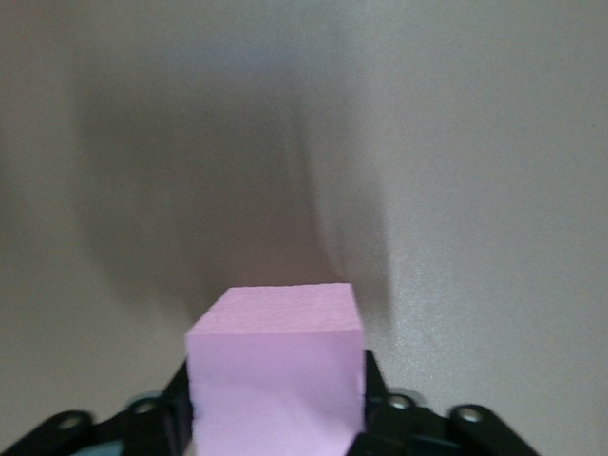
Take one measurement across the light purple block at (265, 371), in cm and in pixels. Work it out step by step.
True size: about 5.7 cm
Opposite edges: (189, 373), (363, 369)
Size in the image = sqrt((363 - 189)^2 + (373 - 369)^2) = 174 px
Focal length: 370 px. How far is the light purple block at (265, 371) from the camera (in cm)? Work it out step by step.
Depth = focal length * true size / size in the image = 370 * 5.7 / 174 = 12.1 cm
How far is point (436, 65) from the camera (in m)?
0.164
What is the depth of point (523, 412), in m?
0.176
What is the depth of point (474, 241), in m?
0.170
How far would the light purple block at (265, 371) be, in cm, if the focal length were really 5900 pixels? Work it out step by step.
Depth = focal length * true size / size in the image = 5900 * 5.7 / 174 = 193.3 cm
